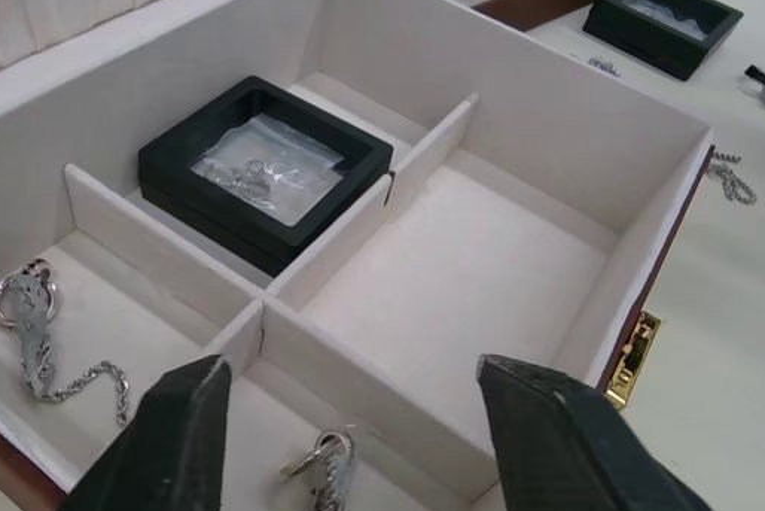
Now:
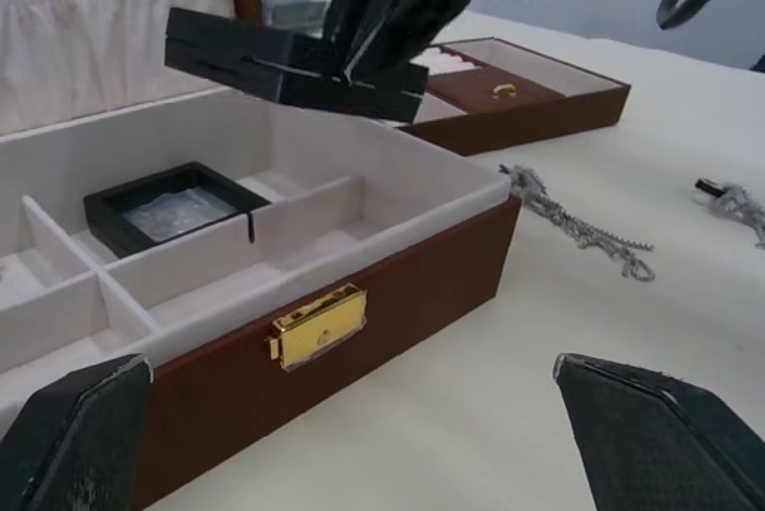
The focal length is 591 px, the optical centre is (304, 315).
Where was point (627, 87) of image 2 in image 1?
out of view
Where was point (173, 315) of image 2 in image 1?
[326, 322]
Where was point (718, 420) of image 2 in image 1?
on the gripper
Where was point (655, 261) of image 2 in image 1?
[746, 177]
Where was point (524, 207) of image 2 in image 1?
hidden
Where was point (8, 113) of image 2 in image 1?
[10, 31]
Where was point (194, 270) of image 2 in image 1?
[336, 258]
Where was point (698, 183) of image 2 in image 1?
[750, 71]
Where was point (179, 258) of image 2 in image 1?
[329, 251]
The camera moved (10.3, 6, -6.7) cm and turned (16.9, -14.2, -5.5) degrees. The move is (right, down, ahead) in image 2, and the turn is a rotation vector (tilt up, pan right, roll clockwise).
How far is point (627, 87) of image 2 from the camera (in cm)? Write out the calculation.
In image 1: out of view, so can't triangulate
Depth: about 42.3 cm
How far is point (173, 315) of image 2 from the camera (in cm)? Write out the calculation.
In image 1: (326, 322)
Lens distortion: small
With the camera's turn undone = (326, 322) rotated by (-16.9, 14.2, 5.5) degrees = (473, 517)
Shift in x = 473 - 173 = 300 px
Pixels from centre = 473 - 304 = 169 px
Depth = (focal length * move right - pixels from centre * move ahead) / shift = (591 * 10.3 - 169 * (-6.7)) / 300 = (6087.3 - (-1132.3)) / 300 = 7219.6 / 300 = 24.1 cm
